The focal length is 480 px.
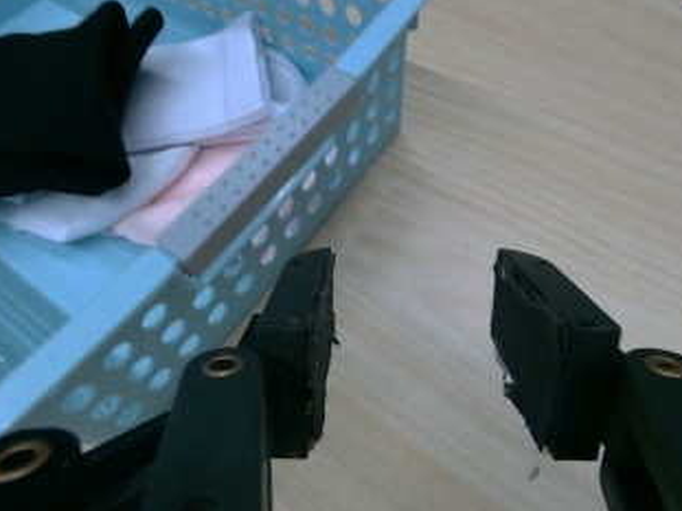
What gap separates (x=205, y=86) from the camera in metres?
0.24

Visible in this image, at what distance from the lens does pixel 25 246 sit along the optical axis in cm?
23.2

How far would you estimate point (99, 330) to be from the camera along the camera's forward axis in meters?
0.12

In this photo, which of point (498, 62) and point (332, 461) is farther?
point (498, 62)

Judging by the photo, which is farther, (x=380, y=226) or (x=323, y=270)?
(x=380, y=226)

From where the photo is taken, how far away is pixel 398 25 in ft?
0.53

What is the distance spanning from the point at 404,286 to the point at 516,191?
7.3 cm

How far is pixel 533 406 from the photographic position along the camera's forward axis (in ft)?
0.25

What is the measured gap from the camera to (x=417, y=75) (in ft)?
0.88

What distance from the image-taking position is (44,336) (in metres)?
0.21

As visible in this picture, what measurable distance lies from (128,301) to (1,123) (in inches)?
5.84

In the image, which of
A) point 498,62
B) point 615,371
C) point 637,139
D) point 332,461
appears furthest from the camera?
point 498,62

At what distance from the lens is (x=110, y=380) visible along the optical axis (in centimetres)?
14.8

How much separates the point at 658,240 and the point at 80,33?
0.28m

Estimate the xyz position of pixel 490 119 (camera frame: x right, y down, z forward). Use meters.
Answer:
(0.079, -0.071, 0.245)

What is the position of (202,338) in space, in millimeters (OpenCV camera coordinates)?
(-51, 31, 183)

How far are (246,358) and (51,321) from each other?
0.589 ft
